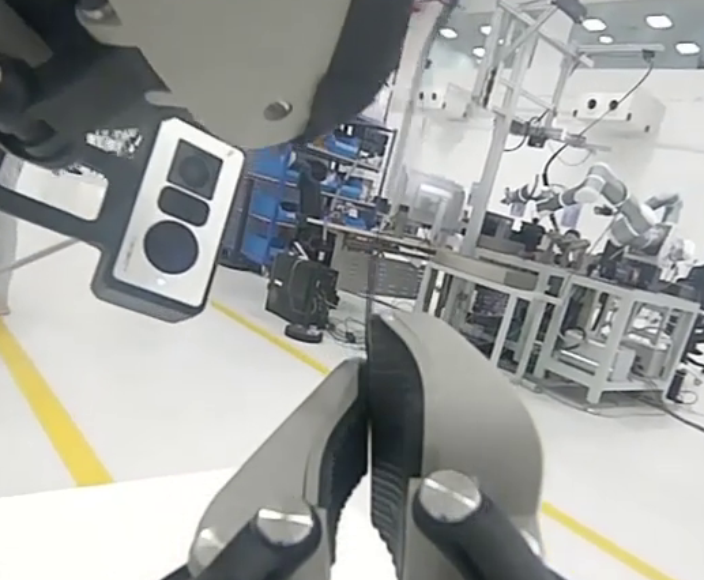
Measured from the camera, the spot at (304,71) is 0.12 m away.
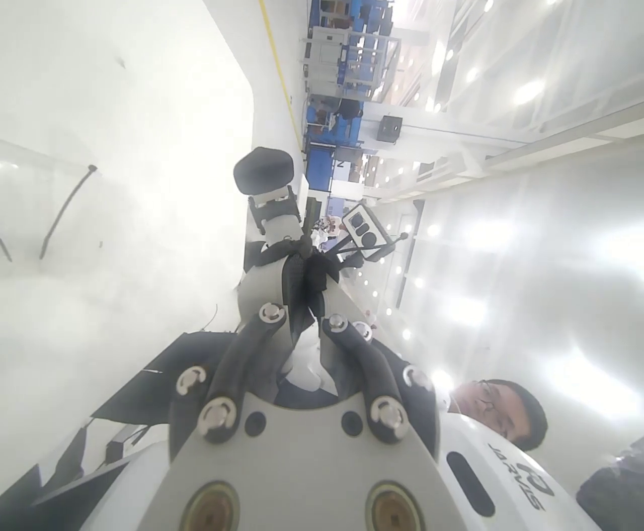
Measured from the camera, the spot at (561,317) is 3.46 m away.
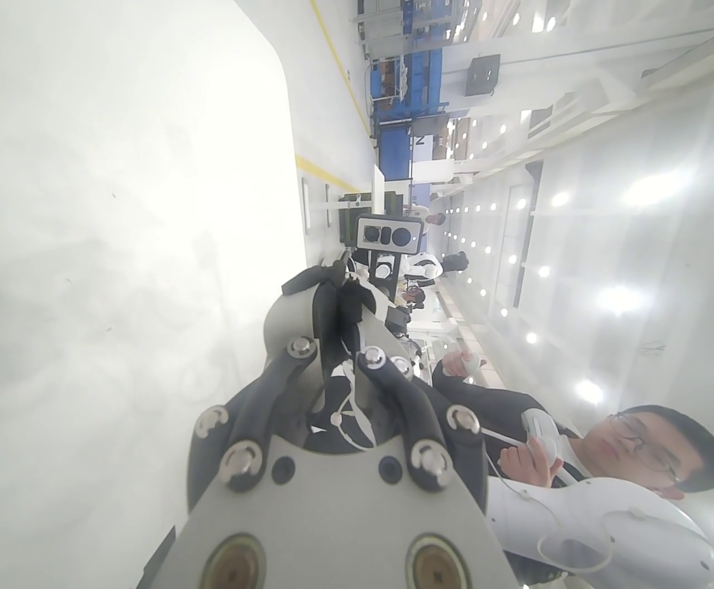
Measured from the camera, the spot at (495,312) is 6.33 m away.
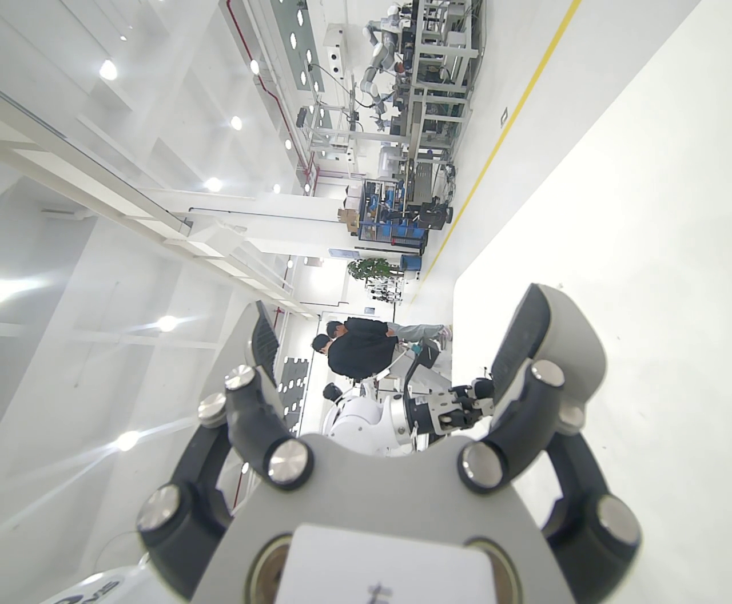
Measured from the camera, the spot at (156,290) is 4.41 m away.
